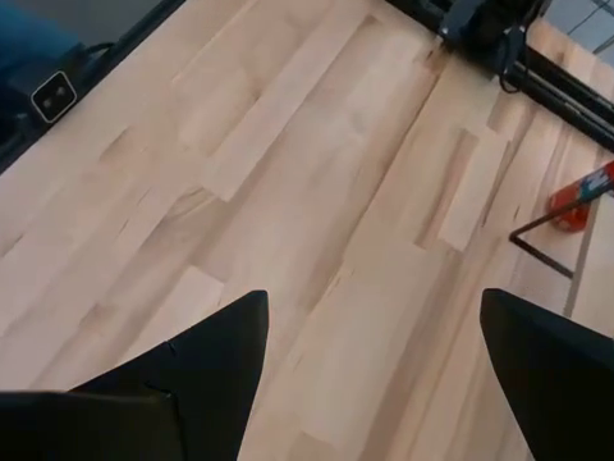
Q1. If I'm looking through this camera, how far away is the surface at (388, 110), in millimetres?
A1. 558mm

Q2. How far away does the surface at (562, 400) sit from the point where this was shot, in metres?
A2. 0.071m

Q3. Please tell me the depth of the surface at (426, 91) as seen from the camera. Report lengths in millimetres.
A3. 584mm

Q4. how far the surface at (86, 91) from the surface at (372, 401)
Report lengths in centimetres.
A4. 45.9cm

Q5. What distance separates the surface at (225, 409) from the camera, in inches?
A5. 3.1in

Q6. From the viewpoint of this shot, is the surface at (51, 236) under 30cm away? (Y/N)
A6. N

